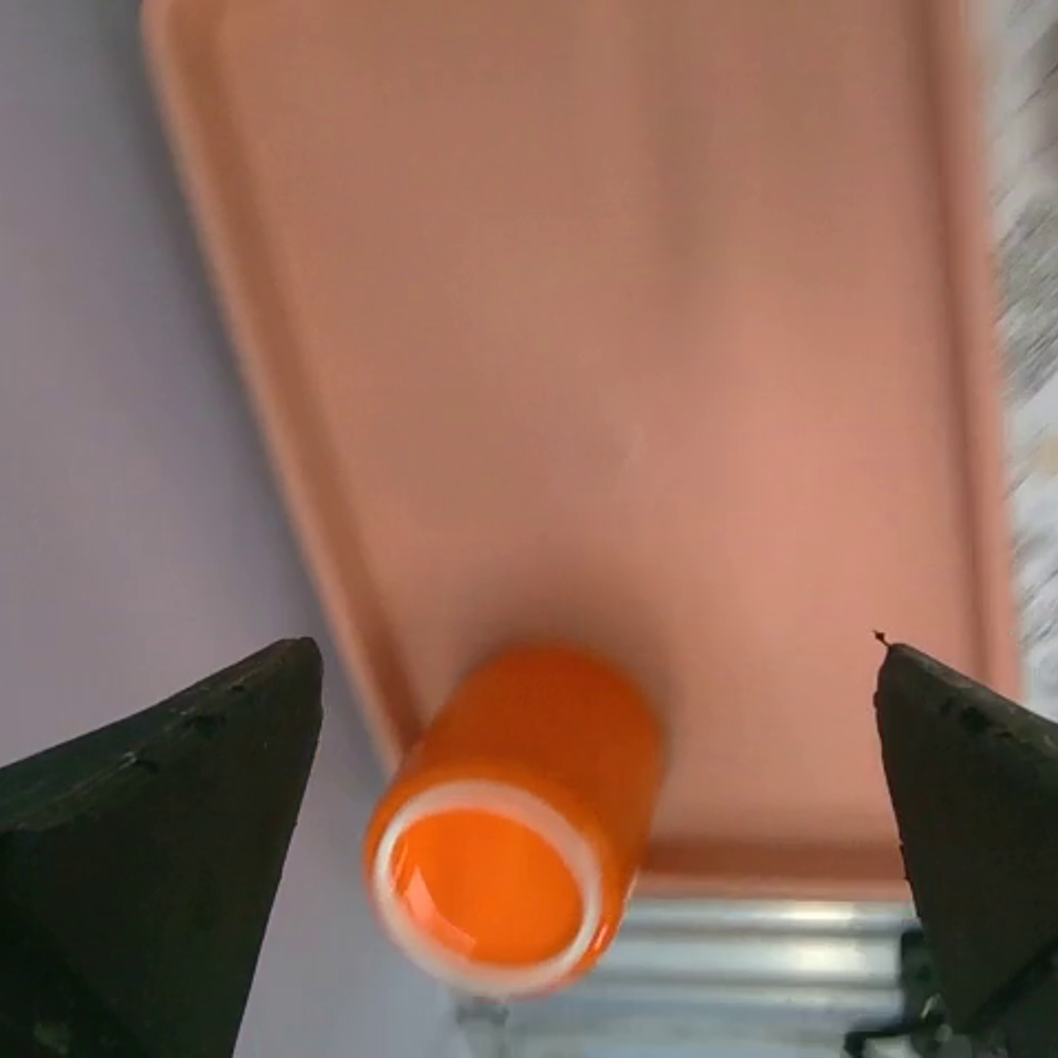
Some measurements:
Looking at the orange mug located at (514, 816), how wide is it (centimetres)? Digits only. 7.6
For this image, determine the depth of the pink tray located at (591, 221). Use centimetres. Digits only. 28.7
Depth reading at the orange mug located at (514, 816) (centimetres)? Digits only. 27.4
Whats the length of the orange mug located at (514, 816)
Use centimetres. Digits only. 11.5
